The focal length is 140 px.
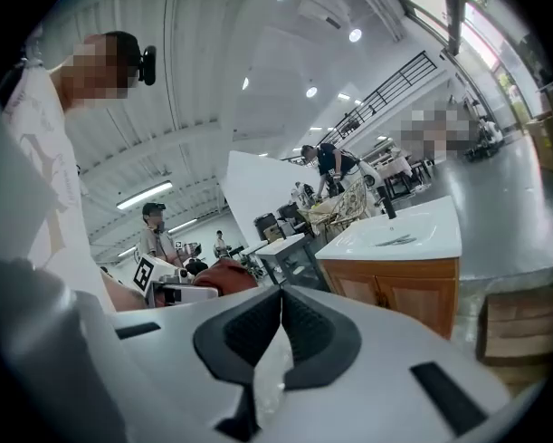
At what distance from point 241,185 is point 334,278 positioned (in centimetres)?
347.1

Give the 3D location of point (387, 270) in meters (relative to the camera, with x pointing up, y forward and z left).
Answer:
(-0.161, 0.360, -0.364)

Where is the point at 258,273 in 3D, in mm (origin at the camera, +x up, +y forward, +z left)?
(-1291, 3297, 456)

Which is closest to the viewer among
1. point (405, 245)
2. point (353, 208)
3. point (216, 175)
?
point (405, 245)

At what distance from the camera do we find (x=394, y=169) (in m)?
2.039

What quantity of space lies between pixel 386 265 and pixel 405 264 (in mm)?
63

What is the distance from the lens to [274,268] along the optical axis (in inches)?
72.68

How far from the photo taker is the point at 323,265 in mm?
664

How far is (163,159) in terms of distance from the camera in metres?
1.915

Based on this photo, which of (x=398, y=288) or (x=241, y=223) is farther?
(x=241, y=223)

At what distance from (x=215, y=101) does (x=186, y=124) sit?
0.552 m

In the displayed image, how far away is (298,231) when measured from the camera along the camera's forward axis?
2933mm

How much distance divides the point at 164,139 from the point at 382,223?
2.597m

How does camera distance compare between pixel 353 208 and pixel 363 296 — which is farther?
pixel 353 208

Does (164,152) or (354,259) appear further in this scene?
(164,152)

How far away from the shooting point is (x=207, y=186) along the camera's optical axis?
11.559 feet

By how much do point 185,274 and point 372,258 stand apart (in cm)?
53.7

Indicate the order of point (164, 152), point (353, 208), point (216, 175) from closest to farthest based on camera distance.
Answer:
point (353, 208), point (164, 152), point (216, 175)

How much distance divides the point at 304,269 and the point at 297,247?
26.0 centimetres

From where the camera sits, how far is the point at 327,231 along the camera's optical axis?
84.98 inches

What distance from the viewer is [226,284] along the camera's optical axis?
18.3 cm

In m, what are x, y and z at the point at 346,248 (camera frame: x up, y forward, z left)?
(-0.121, 0.559, -0.307)

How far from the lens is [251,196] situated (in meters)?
3.694
